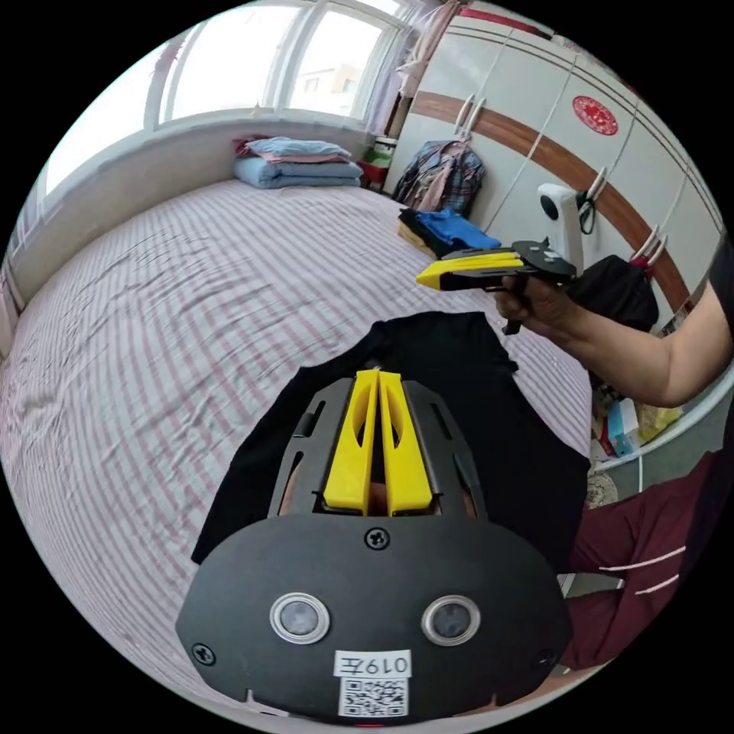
The z-distance from the camera to point (245, 297) is 50.1 cm.
The 3D distance between point (245, 511) and point (234, 278) comes to 59.7 cm.
The distance between the lens and point (293, 403) is 39.8 cm.
Straight-line distance, point (219, 474) to point (245, 297): 43.9 cm.
